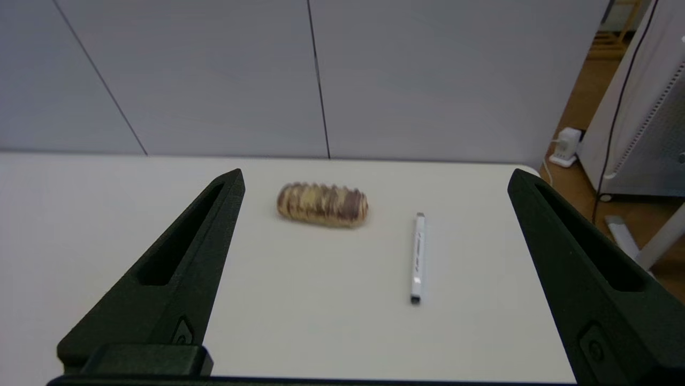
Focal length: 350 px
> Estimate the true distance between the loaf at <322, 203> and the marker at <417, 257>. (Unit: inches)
Around 6.7 in
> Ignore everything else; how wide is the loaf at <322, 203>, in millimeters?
Around 69 mm
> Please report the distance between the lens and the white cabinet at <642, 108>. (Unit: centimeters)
Around 127.4 cm
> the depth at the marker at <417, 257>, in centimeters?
Around 52.1 cm
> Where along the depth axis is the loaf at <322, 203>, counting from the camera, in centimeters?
Around 56.1 cm
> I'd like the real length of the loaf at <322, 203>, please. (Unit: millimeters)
Around 152 mm
